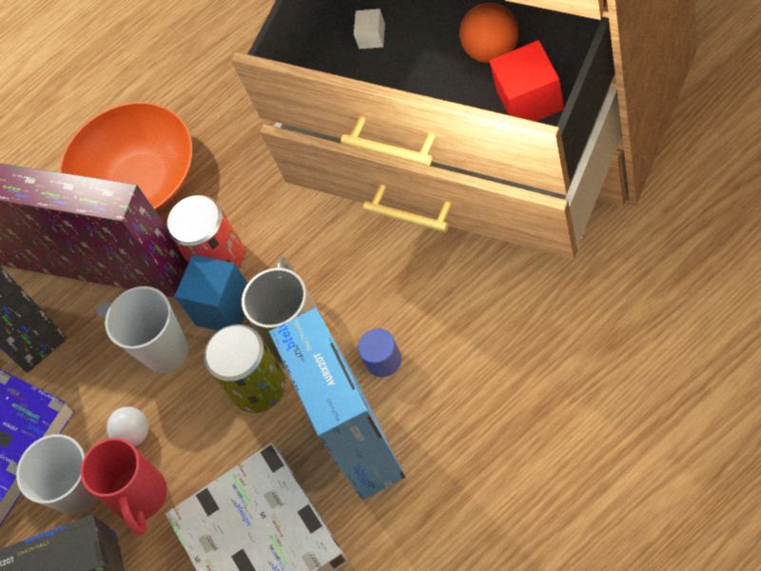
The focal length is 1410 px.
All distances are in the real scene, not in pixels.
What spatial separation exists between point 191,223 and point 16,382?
311 millimetres

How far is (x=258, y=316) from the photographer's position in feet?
5.802

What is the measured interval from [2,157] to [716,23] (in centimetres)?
102.2

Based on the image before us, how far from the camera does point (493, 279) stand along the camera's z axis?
1.784 metres

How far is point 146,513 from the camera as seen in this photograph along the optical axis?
1722 millimetres

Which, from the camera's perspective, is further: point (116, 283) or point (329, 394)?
point (116, 283)

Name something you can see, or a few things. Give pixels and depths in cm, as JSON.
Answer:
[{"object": "ball", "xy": [489, 31], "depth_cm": 155.4}]

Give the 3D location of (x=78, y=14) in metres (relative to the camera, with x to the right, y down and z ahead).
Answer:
(-0.458, -0.410, 2.140)

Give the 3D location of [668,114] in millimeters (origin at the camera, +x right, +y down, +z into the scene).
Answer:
(370, -220, 1818)

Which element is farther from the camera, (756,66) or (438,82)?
(756,66)

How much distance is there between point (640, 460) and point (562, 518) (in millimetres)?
113

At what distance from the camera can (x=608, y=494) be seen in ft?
5.332

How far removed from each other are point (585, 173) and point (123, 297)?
0.601m

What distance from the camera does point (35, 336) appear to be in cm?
182.9

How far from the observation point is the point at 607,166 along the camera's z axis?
165.3 cm

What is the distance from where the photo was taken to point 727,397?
5.407ft

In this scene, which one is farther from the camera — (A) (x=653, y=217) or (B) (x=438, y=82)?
(A) (x=653, y=217)

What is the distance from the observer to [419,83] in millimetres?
1617
